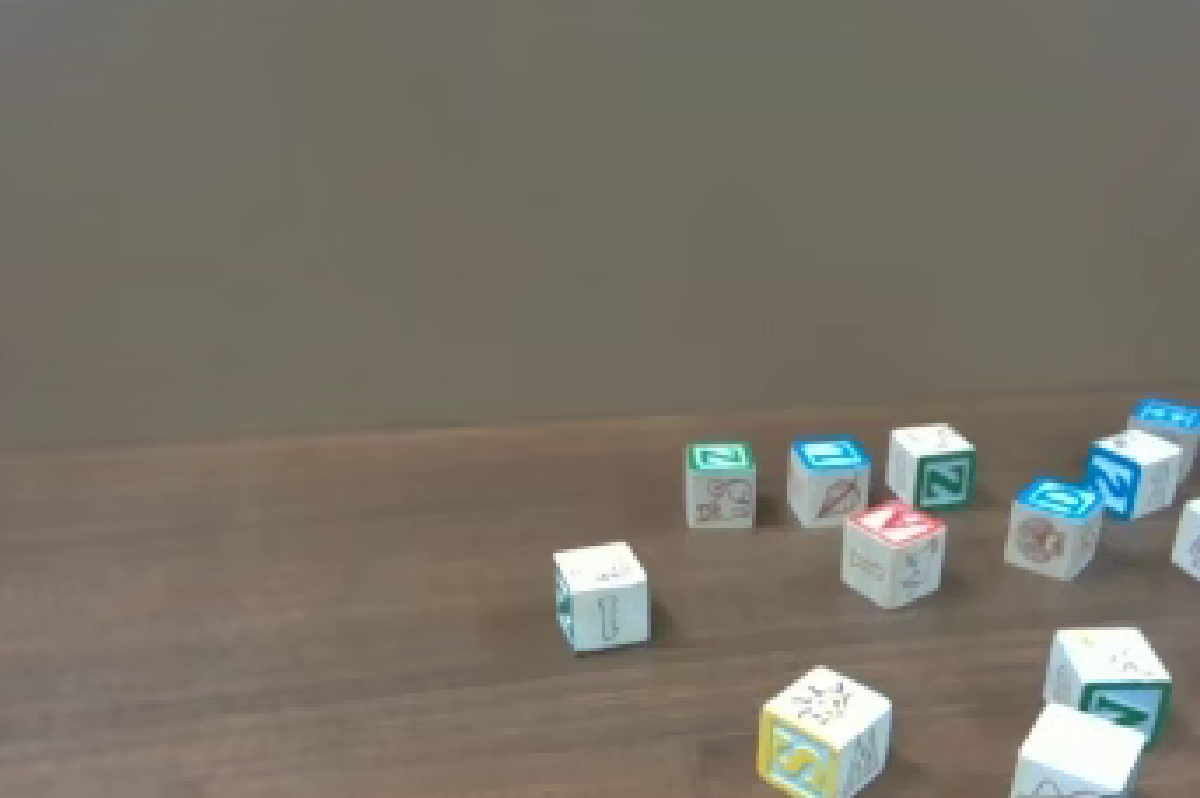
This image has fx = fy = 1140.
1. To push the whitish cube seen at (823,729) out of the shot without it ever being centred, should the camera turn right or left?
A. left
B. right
A. left
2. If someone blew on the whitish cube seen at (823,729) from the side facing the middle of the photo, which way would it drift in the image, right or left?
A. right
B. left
A. right
